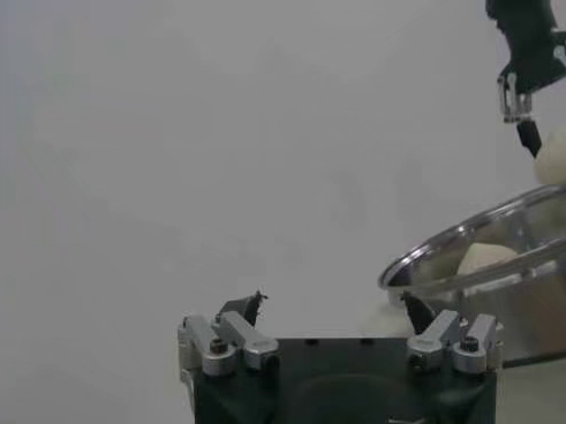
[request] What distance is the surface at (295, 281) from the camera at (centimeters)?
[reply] 65
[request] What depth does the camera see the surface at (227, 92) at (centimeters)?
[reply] 66
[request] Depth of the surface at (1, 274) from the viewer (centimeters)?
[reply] 61
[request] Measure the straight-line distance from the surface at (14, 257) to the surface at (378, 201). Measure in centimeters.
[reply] 60
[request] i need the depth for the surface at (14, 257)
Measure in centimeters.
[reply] 62
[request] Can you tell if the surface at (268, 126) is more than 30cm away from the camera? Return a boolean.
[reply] True
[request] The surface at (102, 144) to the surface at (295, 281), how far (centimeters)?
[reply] 39
